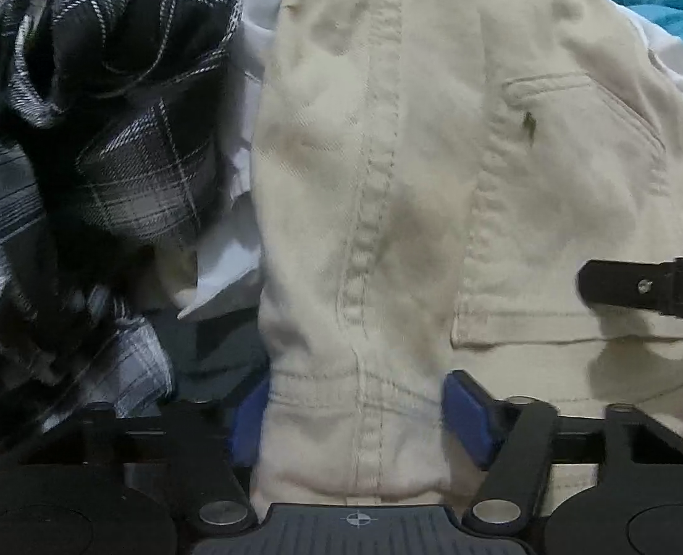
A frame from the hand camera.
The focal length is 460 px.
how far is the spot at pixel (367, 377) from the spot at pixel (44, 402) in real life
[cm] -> approx 13.5 centimeters
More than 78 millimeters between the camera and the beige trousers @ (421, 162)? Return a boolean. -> true
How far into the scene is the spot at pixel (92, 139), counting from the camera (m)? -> The spot at pixel (92, 139) sits about 0.131 meters away.
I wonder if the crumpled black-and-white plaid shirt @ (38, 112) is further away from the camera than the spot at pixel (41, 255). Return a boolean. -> false
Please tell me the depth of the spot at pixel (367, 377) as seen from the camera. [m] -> The camera is 0.123 meters from the spot at pixel (367, 377).
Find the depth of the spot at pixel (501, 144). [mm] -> Somewhere near 141 millimeters.
